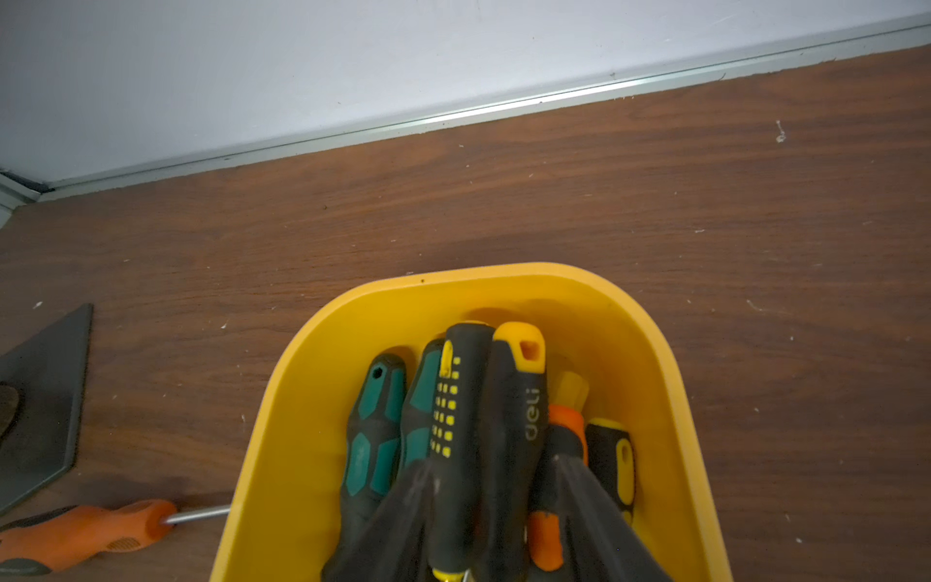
Can you tell if your hand is to the right of the orange-handled screwdriver at <108, 532>? Return JSON.
Answer:
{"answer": true}
If the yellow storage box at <298, 417> were picked up and set down at the orange-handled screwdriver at <108, 532>, which way would it have moved across the image: left or right? Return JSON.
Answer:
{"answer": "left"}
For the yellow storage box at <298, 417> to reach the orange-handled screwdriver at <108, 532>, which vertical direction in the image does it need to move? Return JSON.
Answer:
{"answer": "down"}
